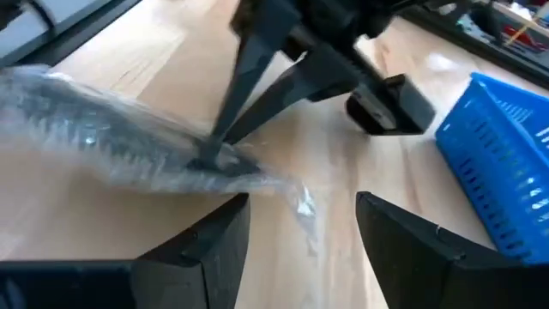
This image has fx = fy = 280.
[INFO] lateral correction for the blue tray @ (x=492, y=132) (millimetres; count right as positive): +137
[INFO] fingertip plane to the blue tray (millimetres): 86
